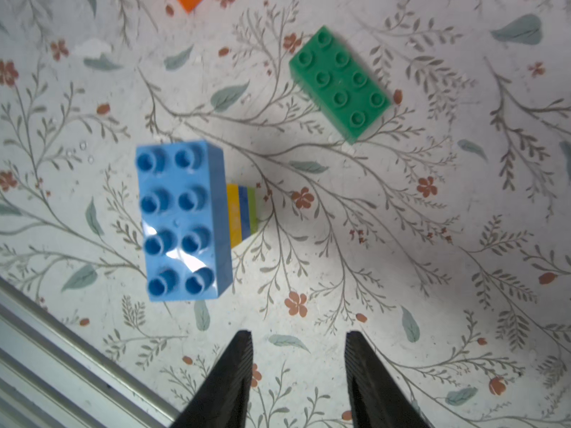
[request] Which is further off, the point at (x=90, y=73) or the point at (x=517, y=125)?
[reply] the point at (x=90, y=73)
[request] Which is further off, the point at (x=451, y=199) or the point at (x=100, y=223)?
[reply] the point at (x=100, y=223)
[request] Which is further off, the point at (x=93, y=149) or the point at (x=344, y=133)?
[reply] the point at (x=93, y=149)
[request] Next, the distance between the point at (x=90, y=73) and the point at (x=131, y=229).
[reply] 116 mm
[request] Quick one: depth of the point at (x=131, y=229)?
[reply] 193 mm
